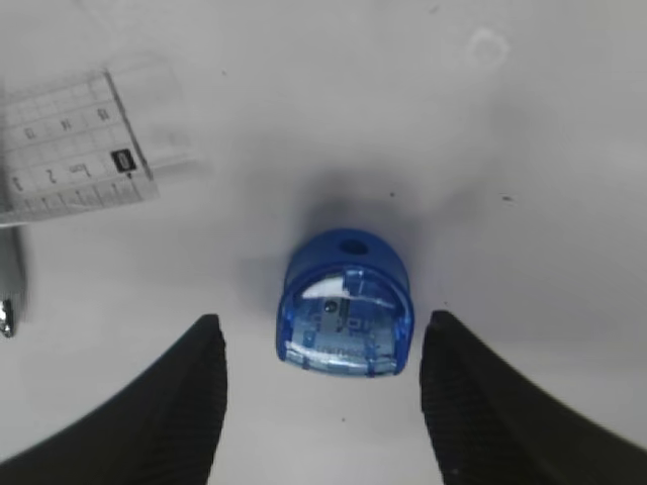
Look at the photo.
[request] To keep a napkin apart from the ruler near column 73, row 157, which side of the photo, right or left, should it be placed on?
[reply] right
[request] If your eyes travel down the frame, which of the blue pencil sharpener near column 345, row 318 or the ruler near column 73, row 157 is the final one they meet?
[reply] the blue pencil sharpener
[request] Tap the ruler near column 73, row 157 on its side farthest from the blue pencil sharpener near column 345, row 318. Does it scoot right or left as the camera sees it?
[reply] right
